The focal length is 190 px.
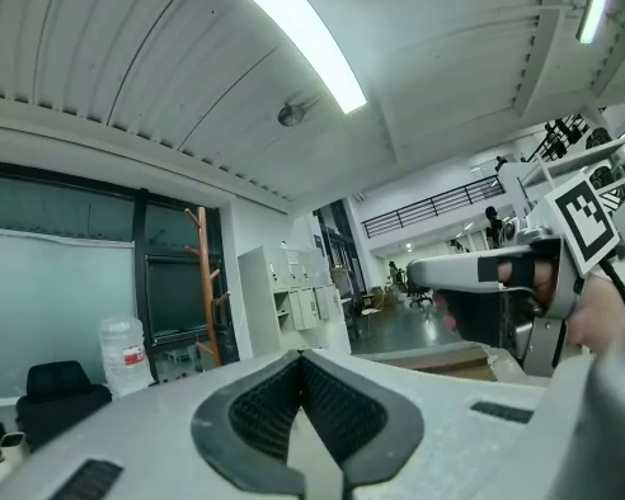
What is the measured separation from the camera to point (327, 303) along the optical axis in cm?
237.0

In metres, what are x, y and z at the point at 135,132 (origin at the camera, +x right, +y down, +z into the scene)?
(-1.559, -1.090, 1.163)

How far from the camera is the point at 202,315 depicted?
6.379 feet

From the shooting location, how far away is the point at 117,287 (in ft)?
3.763

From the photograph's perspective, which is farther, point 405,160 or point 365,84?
point 405,160

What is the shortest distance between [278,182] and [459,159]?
7222 millimetres

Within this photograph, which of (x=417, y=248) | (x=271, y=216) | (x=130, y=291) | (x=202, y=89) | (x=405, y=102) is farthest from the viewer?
(x=417, y=248)

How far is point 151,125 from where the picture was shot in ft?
3.887

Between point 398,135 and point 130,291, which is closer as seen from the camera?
point 130,291

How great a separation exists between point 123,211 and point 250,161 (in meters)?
1.495

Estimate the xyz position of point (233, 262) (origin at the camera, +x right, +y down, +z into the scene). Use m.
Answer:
(-0.896, 0.134, 2.055)

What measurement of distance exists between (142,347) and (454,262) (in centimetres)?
145.6

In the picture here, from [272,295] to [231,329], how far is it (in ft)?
2.445

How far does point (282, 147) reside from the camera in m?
2.034

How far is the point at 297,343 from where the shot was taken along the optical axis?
73.56 inches

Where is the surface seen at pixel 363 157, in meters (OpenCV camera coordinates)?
(0.733, -1.292, 2.543)

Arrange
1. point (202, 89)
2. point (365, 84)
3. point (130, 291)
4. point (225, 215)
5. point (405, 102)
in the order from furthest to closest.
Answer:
point (225, 215), point (405, 102), point (365, 84), point (130, 291), point (202, 89)

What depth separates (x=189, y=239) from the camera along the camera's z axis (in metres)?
2.053

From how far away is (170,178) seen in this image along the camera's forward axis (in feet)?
5.135

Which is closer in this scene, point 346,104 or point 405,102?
point 346,104

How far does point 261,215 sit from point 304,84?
5.720ft

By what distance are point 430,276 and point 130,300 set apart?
2017mm

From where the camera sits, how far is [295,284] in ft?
6.808
